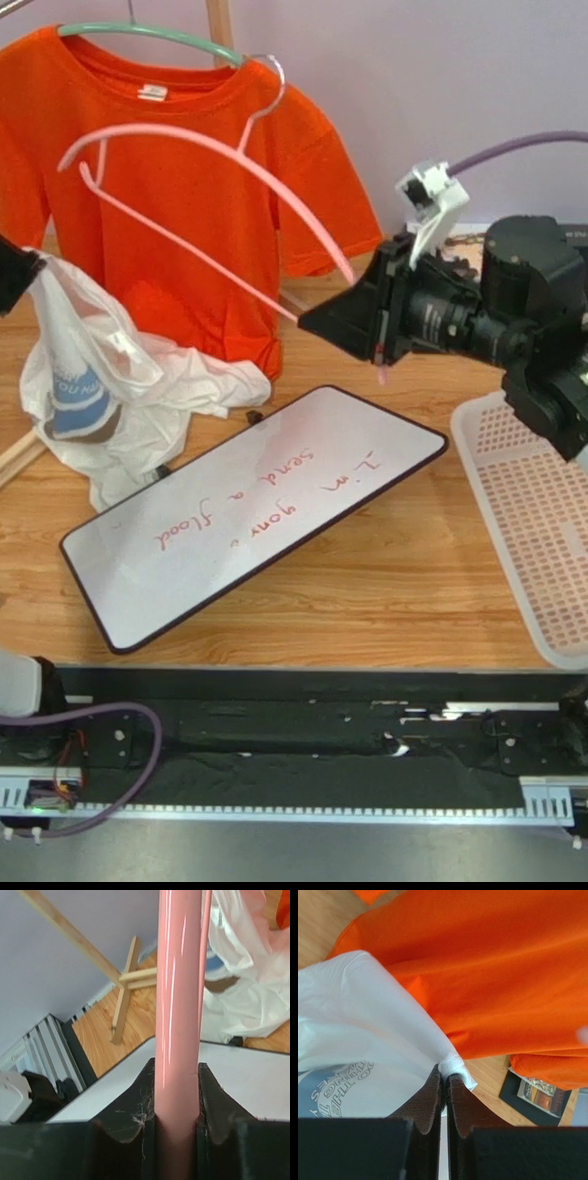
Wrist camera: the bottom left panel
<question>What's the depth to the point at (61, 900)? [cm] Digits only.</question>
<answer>68.9</answer>
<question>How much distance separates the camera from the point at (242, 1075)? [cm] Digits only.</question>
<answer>45.5</answer>
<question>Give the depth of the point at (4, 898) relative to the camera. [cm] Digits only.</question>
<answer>65.2</answer>
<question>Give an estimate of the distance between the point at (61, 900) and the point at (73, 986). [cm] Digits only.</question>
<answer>21.1</answer>
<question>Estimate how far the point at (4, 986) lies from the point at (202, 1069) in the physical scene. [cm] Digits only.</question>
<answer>73.1</answer>
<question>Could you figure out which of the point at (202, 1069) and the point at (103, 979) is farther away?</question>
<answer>point at (103, 979)</answer>
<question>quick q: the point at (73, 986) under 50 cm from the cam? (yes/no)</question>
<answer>no</answer>
